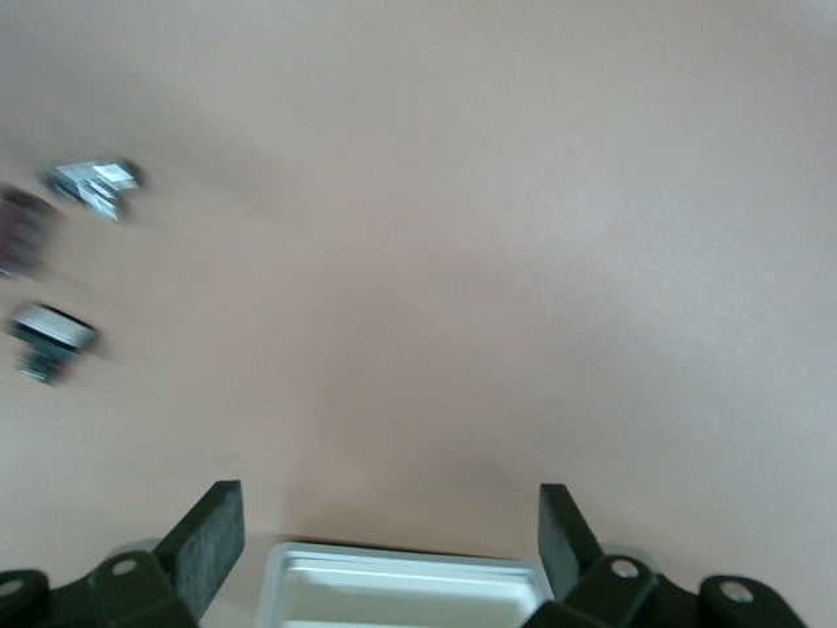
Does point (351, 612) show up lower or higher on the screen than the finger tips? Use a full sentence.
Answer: In the image, point (351, 612) appears lower than the finger tips.
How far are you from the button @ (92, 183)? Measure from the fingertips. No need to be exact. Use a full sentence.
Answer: Right now, the button @ (92, 183) is 34 centimeters from the gripper tips.
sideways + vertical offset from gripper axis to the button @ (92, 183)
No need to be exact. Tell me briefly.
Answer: It's 23 centimeters left and 14 centimeters up.
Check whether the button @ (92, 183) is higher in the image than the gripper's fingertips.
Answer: Yes.
